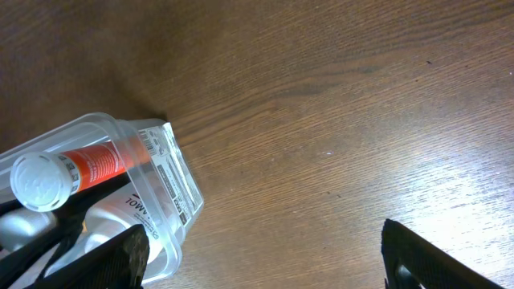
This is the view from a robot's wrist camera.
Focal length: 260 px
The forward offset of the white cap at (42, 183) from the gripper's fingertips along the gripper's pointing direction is 48 mm.
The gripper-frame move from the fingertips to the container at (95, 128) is 111 mm to the left, 6 mm up and 95 mm forward.
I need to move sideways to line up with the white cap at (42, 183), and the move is 118 mm to the left.
